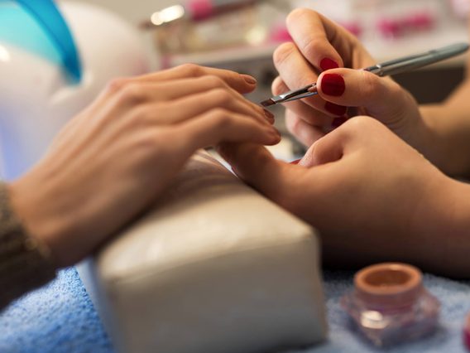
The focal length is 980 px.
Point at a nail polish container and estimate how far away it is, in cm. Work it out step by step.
Position in the image: (391, 304)
Edges: (352, 290), (437, 320)
Size in the image = √((437 - 352)² + (320 - 290)²) = 90 px
Real size ≈ 3.6 cm
Depth = focal length × real size / size in the image = 980 × 3.6 / 90 = 39.2 cm
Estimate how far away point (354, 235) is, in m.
0.435
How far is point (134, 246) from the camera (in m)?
0.383
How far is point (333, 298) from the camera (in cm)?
43.7
